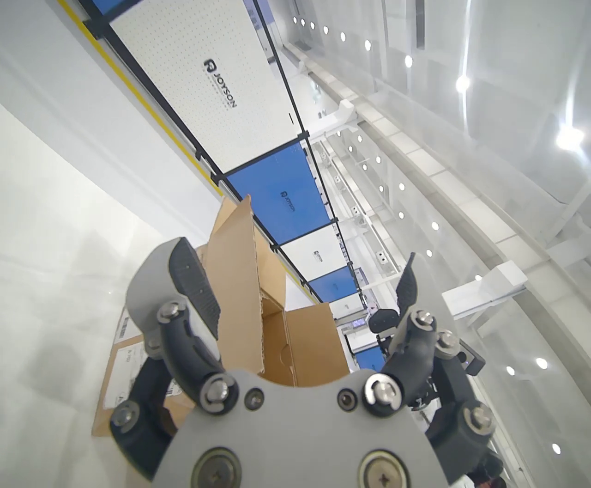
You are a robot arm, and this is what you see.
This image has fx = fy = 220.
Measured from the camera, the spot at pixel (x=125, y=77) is 160.9 cm away.
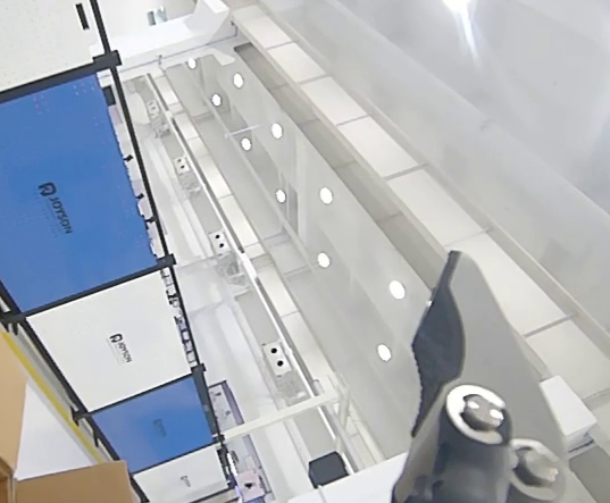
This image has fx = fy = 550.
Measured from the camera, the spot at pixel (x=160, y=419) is 472.8 cm away.
